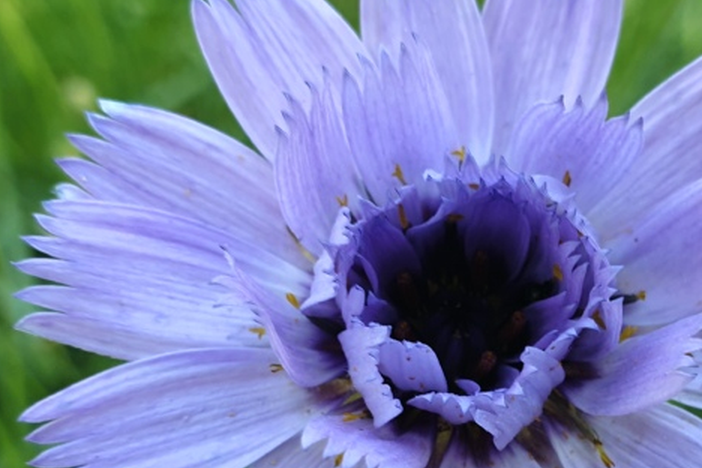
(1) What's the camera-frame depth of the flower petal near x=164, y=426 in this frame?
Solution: Around 6.6 cm
